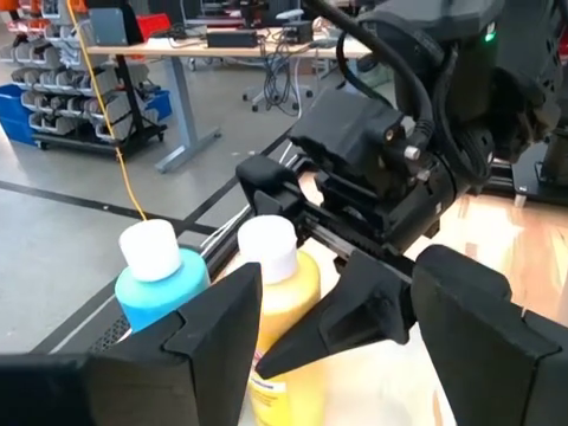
Suppose you trimmed away the right half of the picture. Would most of the blue bottle at pixel (163, 278) remain?
Yes
Would a coin placed midway between the yellow paint bottle at pixel (286, 397) and the white cap at pixel (148, 241) be on the right of the white cap at pixel (148, 241) in the photo?
Yes
If the blue bottle at pixel (163, 278) should be pushed toward the yellow paint bottle at pixel (286, 397), do the fingers go on its right or left side in the camera image?
Left
If I nudge the white cap at pixel (148, 241) horizontally to decrease its separation from the gripper, does it move right or left?
Right
